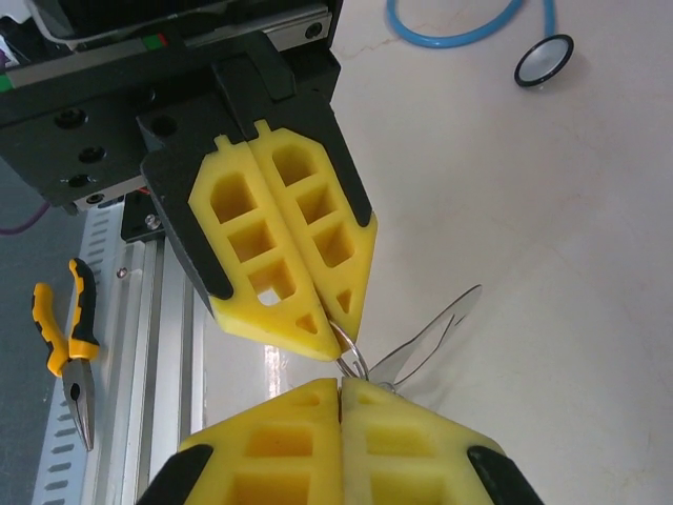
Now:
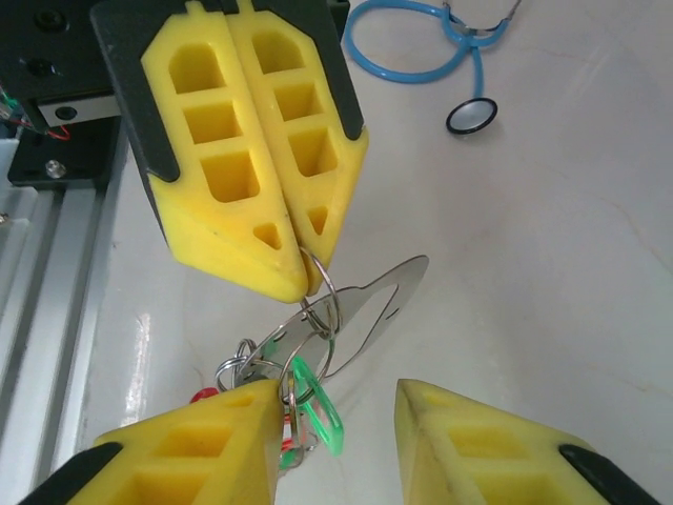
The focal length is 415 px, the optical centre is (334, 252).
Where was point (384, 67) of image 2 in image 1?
[436, 36]
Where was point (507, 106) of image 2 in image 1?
[590, 34]
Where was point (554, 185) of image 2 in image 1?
[665, 114]
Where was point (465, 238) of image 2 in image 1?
[551, 202]
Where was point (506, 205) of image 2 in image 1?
[600, 154]
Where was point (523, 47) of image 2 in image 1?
out of view
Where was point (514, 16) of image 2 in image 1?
out of view
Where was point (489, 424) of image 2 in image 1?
on the gripper
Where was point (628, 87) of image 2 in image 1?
out of view
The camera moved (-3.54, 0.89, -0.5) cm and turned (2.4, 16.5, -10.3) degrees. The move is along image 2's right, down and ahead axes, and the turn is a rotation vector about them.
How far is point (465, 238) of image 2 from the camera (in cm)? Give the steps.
Same point in image 1: (551, 202)
Lens distortion: small
With the camera's turn undone = (551, 202) rotated by (-2.4, -16.5, 10.3) degrees = (419, 249)
Disparity in x = 419 - 465 = -46 px
Pixels from centre = 419 - 334 = 85 px
Depth = (focal length * move right - pixels from centre * move ahead) / disparity = (415 * (-3.54) - 85 * (-0.5)) / (-46) = (-1469.1 - (-42.5)) / (-46) = -1426.6 / (-46) = 31.0 cm
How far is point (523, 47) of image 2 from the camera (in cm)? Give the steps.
Same point in image 1: out of view, so can't triangulate
Estimated depth ~ 46.2 cm
